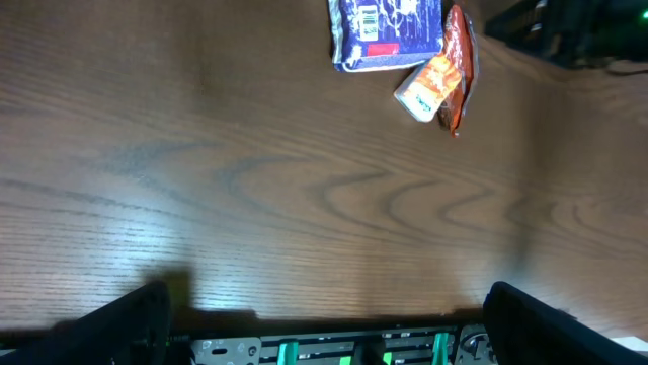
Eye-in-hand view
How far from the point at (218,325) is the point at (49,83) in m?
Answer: 0.287 m
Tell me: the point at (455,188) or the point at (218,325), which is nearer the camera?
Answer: the point at (218,325)
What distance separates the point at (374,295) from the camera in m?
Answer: 0.452 m
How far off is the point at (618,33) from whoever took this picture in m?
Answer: 0.293 m
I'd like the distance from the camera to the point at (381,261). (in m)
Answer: 0.449 m
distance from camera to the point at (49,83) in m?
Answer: 0.281 m
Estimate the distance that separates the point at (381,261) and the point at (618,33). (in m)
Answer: 0.342 m
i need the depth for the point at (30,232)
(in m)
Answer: 0.289 m
